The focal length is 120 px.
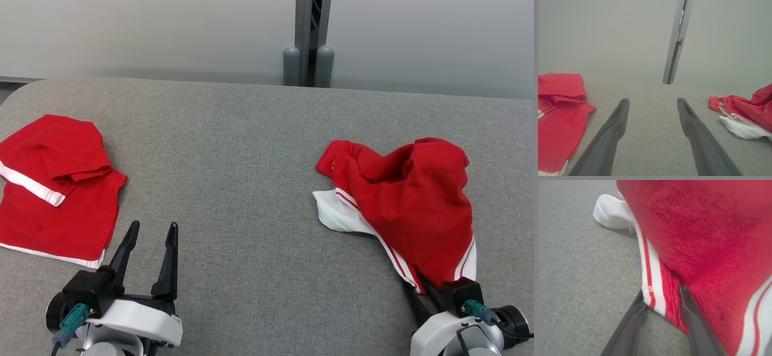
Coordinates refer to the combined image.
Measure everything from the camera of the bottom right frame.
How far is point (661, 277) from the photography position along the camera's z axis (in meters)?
0.089

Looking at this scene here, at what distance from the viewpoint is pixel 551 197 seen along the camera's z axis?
0.224 m

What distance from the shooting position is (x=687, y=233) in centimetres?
7.5

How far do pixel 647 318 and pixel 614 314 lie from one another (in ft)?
0.082

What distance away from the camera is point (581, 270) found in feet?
0.370

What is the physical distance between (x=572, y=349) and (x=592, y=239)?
10.3 centimetres

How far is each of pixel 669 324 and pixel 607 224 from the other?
12.4cm

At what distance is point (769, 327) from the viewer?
7.2 cm

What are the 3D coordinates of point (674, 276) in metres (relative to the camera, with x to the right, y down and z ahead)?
(0.015, 0.006, 0.091)

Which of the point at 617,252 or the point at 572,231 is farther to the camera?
the point at 572,231

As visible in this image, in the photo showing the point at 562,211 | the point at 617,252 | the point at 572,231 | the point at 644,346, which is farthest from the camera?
the point at 562,211

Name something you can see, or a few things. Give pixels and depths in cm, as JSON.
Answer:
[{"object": "garment", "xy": [713, 229], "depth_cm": 7.8}]

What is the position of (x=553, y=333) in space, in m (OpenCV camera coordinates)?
(-0.071, 0.045, 0.085)

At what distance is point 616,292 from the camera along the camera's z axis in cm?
9.8

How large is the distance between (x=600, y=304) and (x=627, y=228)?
0.090 m

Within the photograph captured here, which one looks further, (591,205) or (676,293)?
(591,205)

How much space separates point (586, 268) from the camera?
0.372 feet

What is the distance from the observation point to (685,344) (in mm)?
75
